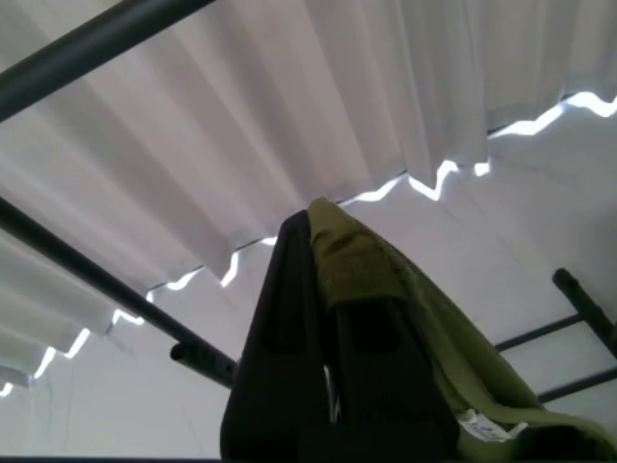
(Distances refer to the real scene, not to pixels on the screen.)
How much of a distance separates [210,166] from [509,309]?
0.943 meters

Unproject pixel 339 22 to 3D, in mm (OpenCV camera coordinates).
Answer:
(76, -507, 1010)

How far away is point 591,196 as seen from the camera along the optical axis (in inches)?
50.02

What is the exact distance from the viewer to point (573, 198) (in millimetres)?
1283

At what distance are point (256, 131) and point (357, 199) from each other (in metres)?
0.521

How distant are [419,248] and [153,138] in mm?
878

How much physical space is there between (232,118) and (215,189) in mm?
276

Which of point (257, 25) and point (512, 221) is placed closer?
point (257, 25)

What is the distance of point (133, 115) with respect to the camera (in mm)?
1049

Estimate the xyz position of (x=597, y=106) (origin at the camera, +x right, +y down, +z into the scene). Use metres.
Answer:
(0.945, -0.413, 1.429)

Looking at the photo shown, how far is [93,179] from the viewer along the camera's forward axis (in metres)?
1.104

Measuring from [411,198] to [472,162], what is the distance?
0.228 meters

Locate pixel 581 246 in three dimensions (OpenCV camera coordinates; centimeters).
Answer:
(75.4, 4.1, 120.0)

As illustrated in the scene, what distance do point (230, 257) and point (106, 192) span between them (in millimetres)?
547

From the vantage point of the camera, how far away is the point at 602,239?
1.191 m

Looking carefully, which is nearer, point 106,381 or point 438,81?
point 438,81

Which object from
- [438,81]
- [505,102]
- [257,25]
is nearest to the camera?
[257,25]

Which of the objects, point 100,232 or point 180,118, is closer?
point 180,118

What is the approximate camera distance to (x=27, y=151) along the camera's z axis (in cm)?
99.8

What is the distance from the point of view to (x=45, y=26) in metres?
0.830

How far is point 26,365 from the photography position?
158.2 centimetres

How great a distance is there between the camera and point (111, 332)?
159.7 centimetres

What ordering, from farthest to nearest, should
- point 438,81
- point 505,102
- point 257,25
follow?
point 505,102
point 438,81
point 257,25
